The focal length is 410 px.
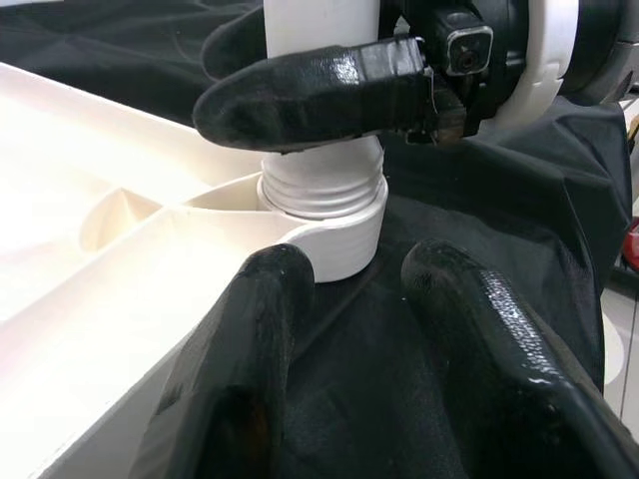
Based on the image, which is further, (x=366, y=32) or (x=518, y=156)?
(x=518, y=156)

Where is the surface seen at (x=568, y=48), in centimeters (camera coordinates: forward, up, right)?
(10.4, 5.1, 6.5)

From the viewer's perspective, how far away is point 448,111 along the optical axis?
109mm

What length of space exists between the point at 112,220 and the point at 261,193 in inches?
2.31

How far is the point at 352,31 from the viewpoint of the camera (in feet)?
0.367

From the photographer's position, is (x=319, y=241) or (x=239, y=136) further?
(x=319, y=241)

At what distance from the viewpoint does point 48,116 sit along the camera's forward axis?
0.751 ft

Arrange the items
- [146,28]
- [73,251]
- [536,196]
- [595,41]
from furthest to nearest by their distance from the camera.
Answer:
[146,28], [536,196], [73,251], [595,41]

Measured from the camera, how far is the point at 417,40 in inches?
4.16

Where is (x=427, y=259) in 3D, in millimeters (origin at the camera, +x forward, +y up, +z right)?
(89, -4, 23)

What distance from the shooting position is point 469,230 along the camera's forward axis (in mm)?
194

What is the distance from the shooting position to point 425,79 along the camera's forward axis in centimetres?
10.5

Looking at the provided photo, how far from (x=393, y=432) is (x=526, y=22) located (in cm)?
12.0

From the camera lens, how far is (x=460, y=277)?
0.242ft

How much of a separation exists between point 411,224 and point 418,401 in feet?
0.304

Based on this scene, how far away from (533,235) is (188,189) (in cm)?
16.9

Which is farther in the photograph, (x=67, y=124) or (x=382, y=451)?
(x=67, y=124)

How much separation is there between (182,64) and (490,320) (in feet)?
0.974

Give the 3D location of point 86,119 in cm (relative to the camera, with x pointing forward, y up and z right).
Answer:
(21.9, 6.8, -13.0)

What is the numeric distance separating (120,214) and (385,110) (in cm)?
11.1

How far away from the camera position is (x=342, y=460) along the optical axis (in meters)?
0.111

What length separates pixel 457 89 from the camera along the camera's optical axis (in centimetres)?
11.2

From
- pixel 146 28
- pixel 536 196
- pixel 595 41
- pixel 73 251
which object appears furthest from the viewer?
pixel 146 28
